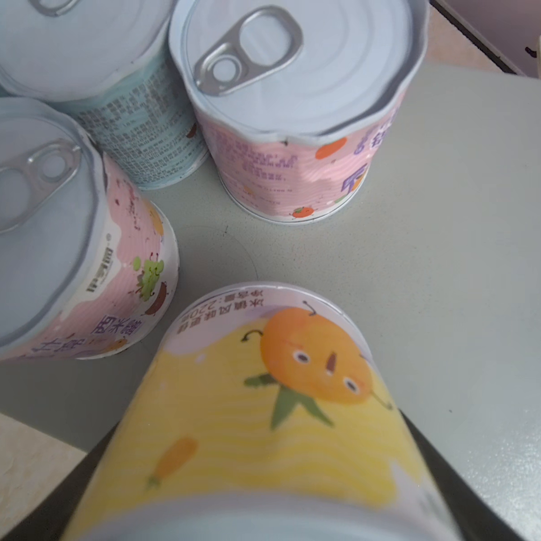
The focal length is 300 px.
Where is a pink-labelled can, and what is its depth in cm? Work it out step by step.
Location: (18, 252)
Edge pixels: (4, 98), (21, 358)
Size in the image = √((21 − 4)² + (358 − 98)²) = 261 px
Real size ≈ 7.3 cm
Depth = focal length × real size / size in the image = 300 × 7.3 / 261 = 8.4 cm
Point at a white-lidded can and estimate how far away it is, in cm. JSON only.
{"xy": [78, 55], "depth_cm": 9.4}
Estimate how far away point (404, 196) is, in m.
0.135
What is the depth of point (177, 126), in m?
0.114
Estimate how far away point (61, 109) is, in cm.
9.4
